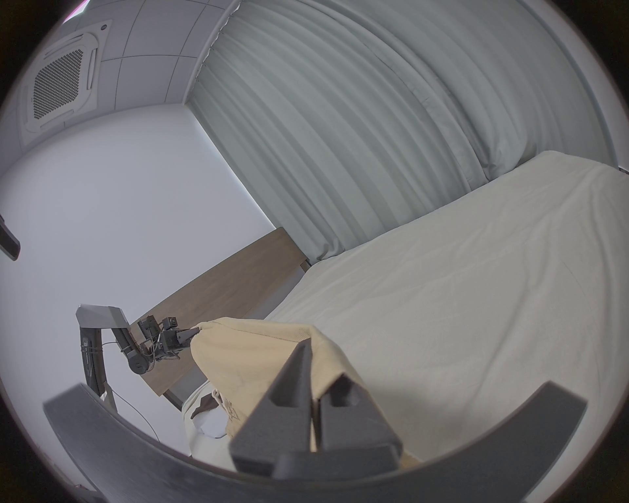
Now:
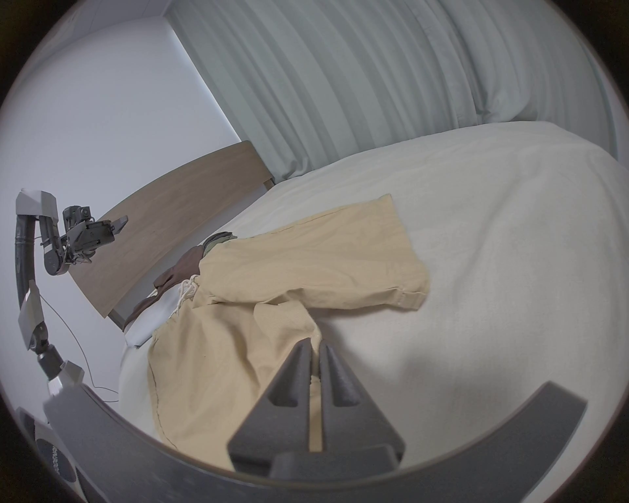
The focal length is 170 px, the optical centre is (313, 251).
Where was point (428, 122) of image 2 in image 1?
[441, 191]
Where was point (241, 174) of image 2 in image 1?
[279, 260]
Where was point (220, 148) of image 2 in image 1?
[257, 236]
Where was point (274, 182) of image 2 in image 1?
[310, 263]
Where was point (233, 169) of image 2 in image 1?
[272, 257]
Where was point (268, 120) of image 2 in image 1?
[298, 209]
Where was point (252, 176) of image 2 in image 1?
[289, 260]
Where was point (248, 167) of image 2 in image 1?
[285, 252]
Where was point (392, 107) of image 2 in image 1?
[407, 186]
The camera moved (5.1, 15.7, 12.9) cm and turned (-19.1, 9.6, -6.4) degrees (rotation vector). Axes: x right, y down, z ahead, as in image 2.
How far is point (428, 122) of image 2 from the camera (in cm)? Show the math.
In image 1: (441, 191)
Lens distortion: too large to triangulate
Estimated depth ≈ 69.5 cm
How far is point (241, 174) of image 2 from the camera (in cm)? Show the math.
In image 1: (279, 260)
Lens distortion: too large to triangulate
Estimated depth ≈ 116.0 cm
